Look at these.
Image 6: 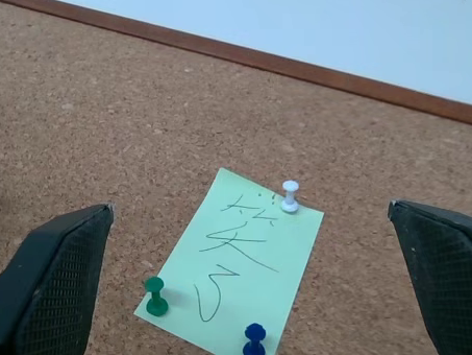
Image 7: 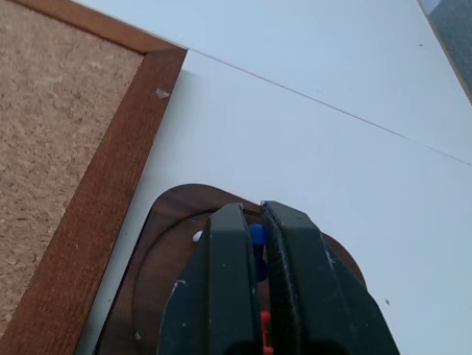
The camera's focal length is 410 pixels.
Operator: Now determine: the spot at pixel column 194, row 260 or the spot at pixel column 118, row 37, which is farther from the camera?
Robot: The spot at pixel column 118, row 37
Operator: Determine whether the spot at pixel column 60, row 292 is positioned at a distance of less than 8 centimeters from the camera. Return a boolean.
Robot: False
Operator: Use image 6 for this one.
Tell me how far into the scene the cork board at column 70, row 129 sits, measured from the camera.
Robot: 20.4 centimeters
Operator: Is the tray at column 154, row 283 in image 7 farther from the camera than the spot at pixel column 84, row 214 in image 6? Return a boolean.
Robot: True
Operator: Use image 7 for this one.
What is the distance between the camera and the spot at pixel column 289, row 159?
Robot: 20.8 centimeters
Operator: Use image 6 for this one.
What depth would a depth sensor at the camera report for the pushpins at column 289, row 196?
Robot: 17.4 centimeters
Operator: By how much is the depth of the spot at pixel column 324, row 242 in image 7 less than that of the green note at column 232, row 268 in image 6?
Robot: 8.1 centimeters
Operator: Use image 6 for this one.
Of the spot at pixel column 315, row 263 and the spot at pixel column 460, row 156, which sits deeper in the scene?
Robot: The spot at pixel column 460, row 156
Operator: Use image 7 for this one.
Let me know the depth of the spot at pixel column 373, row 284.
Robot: 17.6 centimeters
